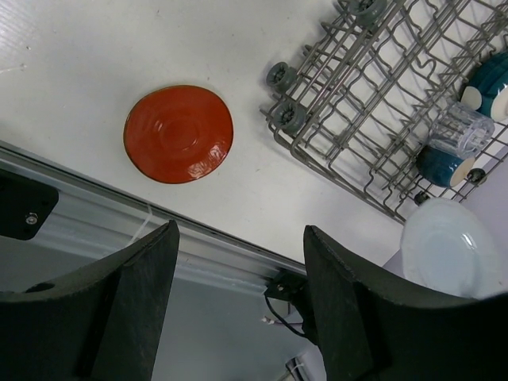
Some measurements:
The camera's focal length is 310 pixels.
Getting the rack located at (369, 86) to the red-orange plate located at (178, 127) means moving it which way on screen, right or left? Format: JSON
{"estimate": "left"}
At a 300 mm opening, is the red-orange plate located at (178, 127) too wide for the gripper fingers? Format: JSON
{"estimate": false}
